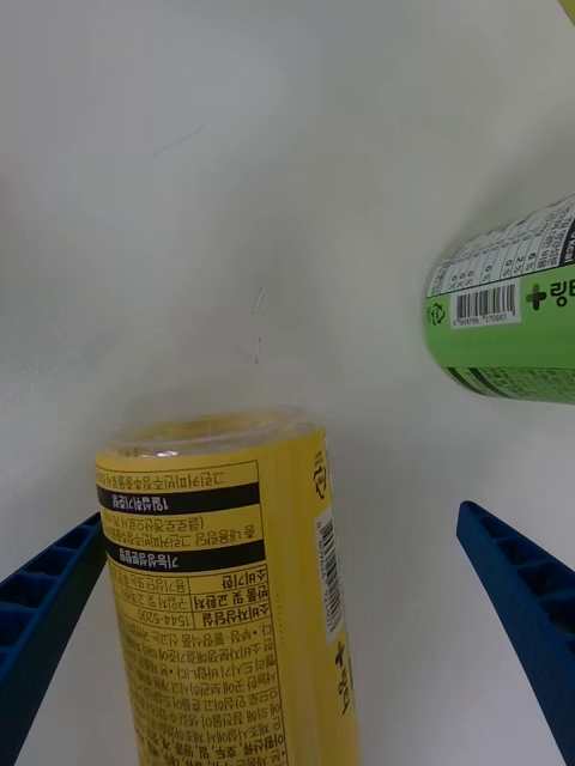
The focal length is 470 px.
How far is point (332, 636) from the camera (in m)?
0.119
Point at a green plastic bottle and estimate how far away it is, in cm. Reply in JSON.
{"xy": [509, 312], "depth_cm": 13.2}
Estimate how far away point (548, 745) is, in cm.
20.7
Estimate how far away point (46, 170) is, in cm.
15.0
